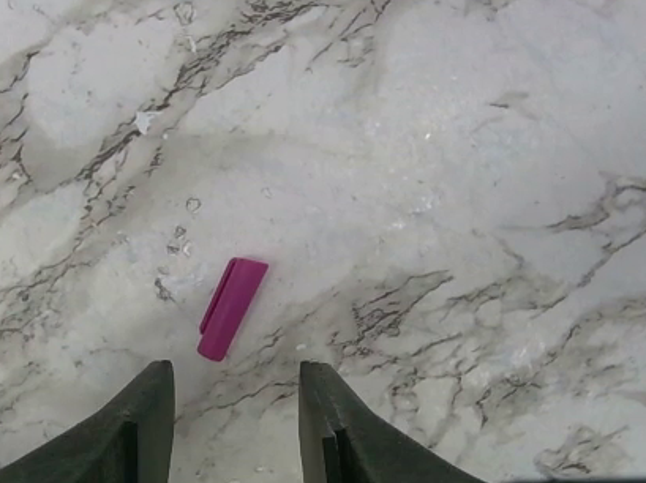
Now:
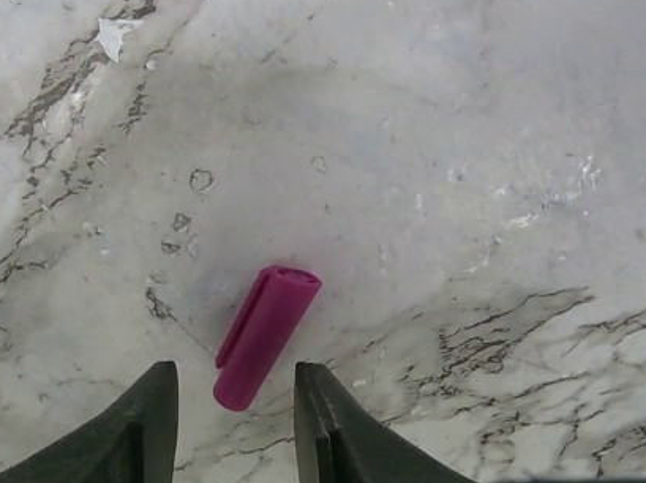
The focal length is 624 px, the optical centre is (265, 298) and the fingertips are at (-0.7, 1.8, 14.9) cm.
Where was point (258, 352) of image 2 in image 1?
[227, 322]
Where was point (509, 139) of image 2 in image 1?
[382, 174]
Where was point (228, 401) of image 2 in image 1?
[206, 358]
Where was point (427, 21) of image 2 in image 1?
[324, 107]
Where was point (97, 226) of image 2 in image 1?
[126, 236]
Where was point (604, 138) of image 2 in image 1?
[440, 171]
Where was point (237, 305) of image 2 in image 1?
[214, 288]
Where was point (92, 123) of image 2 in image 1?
[128, 171]
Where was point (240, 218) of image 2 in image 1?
[217, 228]
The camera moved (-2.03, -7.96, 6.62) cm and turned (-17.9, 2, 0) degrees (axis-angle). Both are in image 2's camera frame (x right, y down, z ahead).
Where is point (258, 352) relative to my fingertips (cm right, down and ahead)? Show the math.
Same point in image 1: (227, 322)
Lens distortion: small
With the camera's turn undone = (227, 322) rotated by (17.9, -2, 0) degrees = (203, 122)
Parallax in y = 122 - 352 = -230 px
Pixels from centre = 122 - 298 = -176 px
Depth = (focal length * move down - pixels from centre * move ahead) / parallax = (624 * (-7.96) - (-176) * 6.62) / (-230) = (-4967.04 - (-1165.12)) / (-230) = -3801.92 / (-230) = 16.5 cm
Right of the camera = (x - centre x) * depth / focal length = (258 - 265) * 16.5 / 624 = -0.2 cm
Down from the camera = (y - centre y) * depth / focal length = (352 - 298) * 16.5 / 624 = 1.4 cm
From the fingertips = (right, down, depth) - fingertips = (-0.2, 1.4, 16.5) - (-0.7, 1.8, 14.9) = (0.5, -0.4, 1.6) cm
Between the fingers? maybe
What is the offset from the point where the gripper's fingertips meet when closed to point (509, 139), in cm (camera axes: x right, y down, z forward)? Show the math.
Same point in image 1: (382, 174)
Lens distortion: small
With the camera's turn undone = (382, 174) rotated by (17.9, -2, 0) degrees = (372, -48)
Parallax in y = -48 - 139 = -187 px
Pixels from centre = -48 - 298 = -346 px
Depth = (focal length * move down - pixels from centre * move ahead) / parallax = (624 * (-7.96) - (-346) * 6.62) / (-187) = (-4967.04 - (-2290.52)) / (-187) = -2676.52 / (-187) = 14.3 cm
Right of the camera = (x - centre x) * depth / focal length = (509 - 265) * 14.3 / 624 = 5.6 cm
Down from the camera = (y - centre y) * depth / focal length = (139 - 298) * 14.3 / 624 = -3.6 cm
From the fingertips = (right, down, depth) - fingertips = (5.6, -3.6, 14.3) - (-0.7, 1.8, 14.9) = (6.3, -5.4, -0.6) cm
Between the fingers? no
